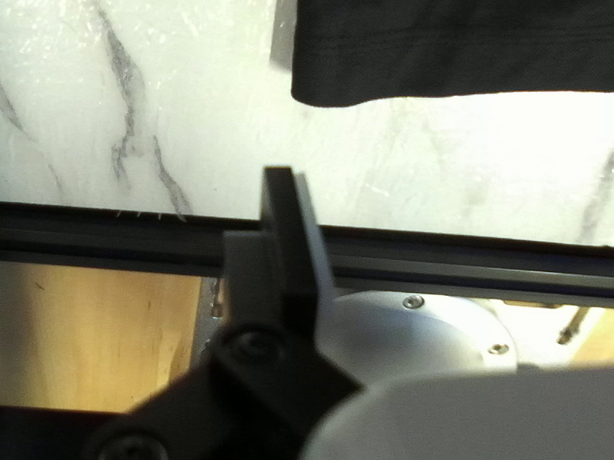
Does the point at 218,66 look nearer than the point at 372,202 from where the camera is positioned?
Yes

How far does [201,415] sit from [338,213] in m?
0.230

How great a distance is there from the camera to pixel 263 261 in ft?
0.436

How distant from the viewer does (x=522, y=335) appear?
0.398 m

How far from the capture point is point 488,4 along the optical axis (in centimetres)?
26.3

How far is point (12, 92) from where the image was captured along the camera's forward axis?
0.274 metres

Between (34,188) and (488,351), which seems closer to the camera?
(34,188)

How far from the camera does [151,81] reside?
0.910ft

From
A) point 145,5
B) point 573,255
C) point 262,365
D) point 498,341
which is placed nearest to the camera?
point 262,365

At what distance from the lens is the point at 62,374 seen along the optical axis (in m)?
0.405

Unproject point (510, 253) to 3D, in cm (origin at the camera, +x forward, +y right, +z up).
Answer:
(35.1, 8.5, -1.0)

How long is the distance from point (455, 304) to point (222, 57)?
173 millimetres

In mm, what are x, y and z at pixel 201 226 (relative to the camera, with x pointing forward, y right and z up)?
(326, -44, 1)

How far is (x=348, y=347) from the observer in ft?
1.164

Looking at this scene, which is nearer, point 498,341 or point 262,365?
point 262,365

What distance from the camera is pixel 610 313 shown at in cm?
38.9

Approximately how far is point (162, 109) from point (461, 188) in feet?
0.407

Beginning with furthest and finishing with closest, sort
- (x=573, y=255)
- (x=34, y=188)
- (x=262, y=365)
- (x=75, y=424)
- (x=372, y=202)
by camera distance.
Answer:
1. (x=75, y=424)
2. (x=573, y=255)
3. (x=372, y=202)
4. (x=34, y=188)
5. (x=262, y=365)

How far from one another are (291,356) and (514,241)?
258 mm

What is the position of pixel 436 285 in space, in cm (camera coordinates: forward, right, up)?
(37.2, 5.8, -2.5)

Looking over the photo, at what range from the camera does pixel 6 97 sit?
275mm

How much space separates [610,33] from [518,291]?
12.3 cm
